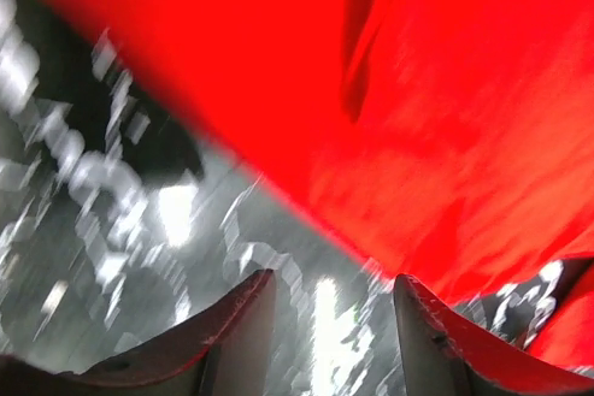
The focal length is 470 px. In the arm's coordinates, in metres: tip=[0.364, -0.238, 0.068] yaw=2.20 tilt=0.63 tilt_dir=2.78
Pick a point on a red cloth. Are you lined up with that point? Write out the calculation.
Red cloth: at (484, 105)
Going straight down, the gripper lands at: (264, 208)
Offset right in the picture ~ 0.112 m
Offset up in the picture ~ 0.028 m
Picture right, in the arm's axes = (cos(yaw), sin(yaw)) = (cos(2.20), sin(2.20)) = (-0.589, 0.808)
Picture up, in the arm's axes = (-sin(yaw), cos(yaw)) = (-0.808, -0.589)
Move = offset right * picture right + offset up * picture up = 0.112 * (-0.589, 0.808) + 0.028 * (-0.808, -0.589) = (-0.089, 0.074) m
Target = tip + move = (0.364, -0.238) + (-0.089, 0.074) = (0.275, -0.164) m
Distance to move = sqrt((-0.089)**2 + 0.074**2) = 0.116 m
Lined up (within 0.02 m)? 0.116 >= 0.02, so no
